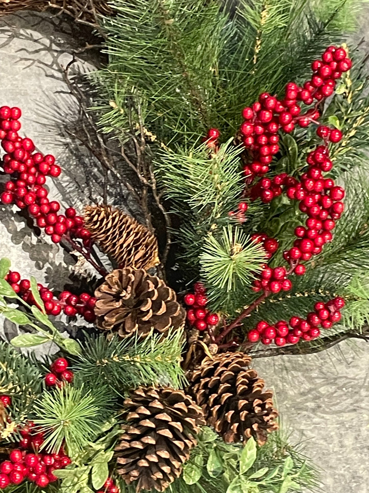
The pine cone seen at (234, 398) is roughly 5.3 centimetres across.
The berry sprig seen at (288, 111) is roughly 4.2 centimetres across.
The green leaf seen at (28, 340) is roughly 1.0 centimetres across.
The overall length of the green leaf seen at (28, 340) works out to 2.8 centimetres.
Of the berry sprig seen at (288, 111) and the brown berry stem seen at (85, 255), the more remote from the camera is the brown berry stem.
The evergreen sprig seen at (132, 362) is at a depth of 58.7 centimetres.
